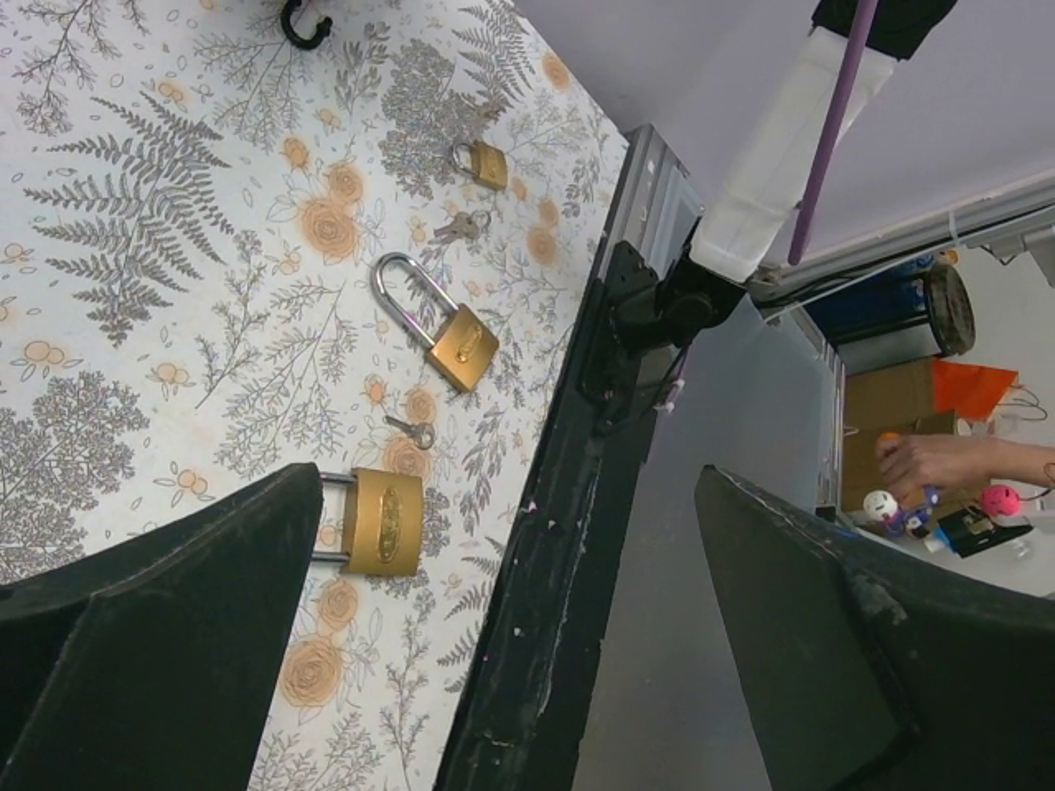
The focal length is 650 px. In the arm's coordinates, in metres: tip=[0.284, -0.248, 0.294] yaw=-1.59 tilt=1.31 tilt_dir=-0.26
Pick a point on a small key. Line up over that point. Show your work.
Small key: at (422, 435)
Going straight down, the gripper lands at: (165, 558)
Gap right in the picture ≈ 0.156 m
Gap up in the picture ≈ 0.099 m
Picture right, in the arm's axes = (cos(yaw), sin(yaw)) = (cos(-1.59), sin(-1.59)) = (-0.019, -1.000)
Picture up, in the arm's axes = (-sin(yaw), cos(yaw)) = (1.000, -0.019)
Move = gap right × picture right + gap up × picture up = 0.156 × (-0.019, -1.000) + 0.099 × (1.000, -0.019) = (0.096, -0.158) m
Goal = tip + move = (0.284, -0.248) + (0.096, -0.158) = (0.380, -0.406) m
Distance to move = √(0.096² + (-0.158)²) = 0.185 m
Lined up before moving (within 0.02 m)? 0.185 ≥ 0.02, so no
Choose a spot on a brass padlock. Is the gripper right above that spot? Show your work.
Brass padlock: at (386, 503)
Going straight down, the gripper lands at: (165, 558)
Gap right in the picture ≈ 0.120 m
Gap up in the picture ≈ 0.043 m
Picture right, in the arm's axes = (cos(yaw), sin(yaw)) = (cos(-1.59), sin(-1.59)) = (-0.019, -1.000)
Picture up, in the arm's axes = (-sin(yaw), cos(yaw)) = (1.000, -0.019)
Move = gap right × picture right + gap up × picture up = 0.120 × (-0.019, -1.000) + 0.043 × (1.000, -0.019) = (0.041, -0.121) m
Goal = tip + move = (0.284, -0.248) + (0.041, -0.121) = (0.325, -0.369) m
Distance to move = √(0.041² + (-0.121)²) = 0.128 m
Lined up (within 0.02 m)? 0.128 ≥ 0.02, so no
